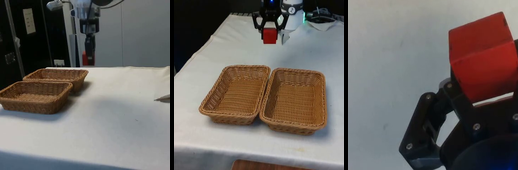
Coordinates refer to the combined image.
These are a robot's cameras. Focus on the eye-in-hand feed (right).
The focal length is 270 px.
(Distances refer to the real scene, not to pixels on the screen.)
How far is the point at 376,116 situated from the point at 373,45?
0.142m

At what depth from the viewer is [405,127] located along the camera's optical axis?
1.695ft

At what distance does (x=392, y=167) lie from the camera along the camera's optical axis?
0.586 m

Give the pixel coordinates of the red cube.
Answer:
(484, 56)

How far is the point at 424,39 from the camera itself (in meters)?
0.411

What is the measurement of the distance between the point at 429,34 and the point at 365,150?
28.4 cm

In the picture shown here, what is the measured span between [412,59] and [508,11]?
0.157 meters

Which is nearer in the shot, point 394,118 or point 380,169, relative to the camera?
point 394,118

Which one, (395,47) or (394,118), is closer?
(395,47)

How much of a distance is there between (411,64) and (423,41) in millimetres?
44

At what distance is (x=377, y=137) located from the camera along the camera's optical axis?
53.3cm

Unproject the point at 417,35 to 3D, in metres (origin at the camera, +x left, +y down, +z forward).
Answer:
(0.021, -0.072, 0.407)

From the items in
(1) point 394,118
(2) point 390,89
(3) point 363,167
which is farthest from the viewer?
(3) point 363,167

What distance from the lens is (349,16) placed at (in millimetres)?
395

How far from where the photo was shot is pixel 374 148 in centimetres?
55.1

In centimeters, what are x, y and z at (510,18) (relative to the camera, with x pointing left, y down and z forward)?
(-10.9, -9.4, 38.9)

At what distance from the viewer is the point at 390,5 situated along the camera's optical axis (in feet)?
1.260

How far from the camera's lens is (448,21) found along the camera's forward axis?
39.4cm
